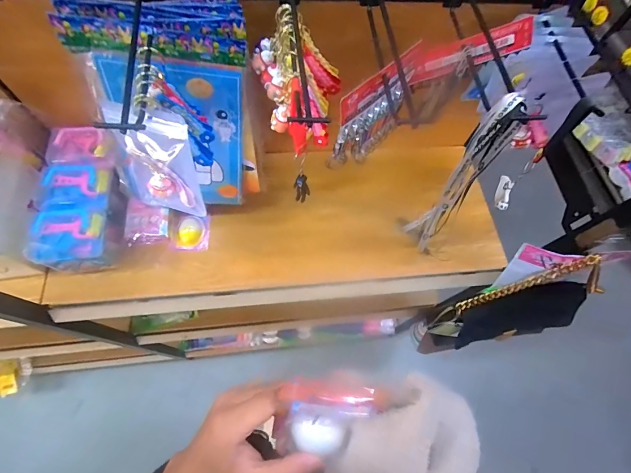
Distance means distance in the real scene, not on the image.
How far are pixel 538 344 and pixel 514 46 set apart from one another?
2136 mm

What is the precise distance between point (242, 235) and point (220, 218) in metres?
0.059

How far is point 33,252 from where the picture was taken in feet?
1.731

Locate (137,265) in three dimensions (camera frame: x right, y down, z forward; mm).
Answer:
(-331, 54, 609)

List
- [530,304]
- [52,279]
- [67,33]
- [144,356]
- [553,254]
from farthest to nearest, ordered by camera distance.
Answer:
1. [144,356]
2. [530,304]
3. [52,279]
4. [553,254]
5. [67,33]

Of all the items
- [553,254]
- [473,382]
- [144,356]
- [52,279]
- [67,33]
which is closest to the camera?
[67,33]

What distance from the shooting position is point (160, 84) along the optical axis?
1.280 ft

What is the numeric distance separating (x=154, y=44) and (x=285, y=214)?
14.53 inches

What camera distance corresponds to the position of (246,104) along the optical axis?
600 mm

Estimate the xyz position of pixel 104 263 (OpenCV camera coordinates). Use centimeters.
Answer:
(-38.3, 5.0, 59.5)

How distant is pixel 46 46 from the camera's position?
0.542m

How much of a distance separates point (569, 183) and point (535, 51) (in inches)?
7.85

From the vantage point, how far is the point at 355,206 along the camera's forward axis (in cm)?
72.3

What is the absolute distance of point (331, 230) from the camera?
692 mm

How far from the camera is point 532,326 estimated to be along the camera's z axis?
69.8 centimetres

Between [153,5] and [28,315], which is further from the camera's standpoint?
[28,315]

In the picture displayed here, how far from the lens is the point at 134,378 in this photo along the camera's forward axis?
57.07 inches

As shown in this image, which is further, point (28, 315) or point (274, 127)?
point (28, 315)

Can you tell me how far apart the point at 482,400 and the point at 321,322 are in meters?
1.467

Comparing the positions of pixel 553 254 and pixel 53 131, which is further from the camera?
pixel 53 131

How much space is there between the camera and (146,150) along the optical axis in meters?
0.384

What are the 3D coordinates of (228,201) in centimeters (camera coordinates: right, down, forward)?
(-16.2, -6.6, 61.3)

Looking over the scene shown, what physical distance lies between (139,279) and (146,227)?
98 mm
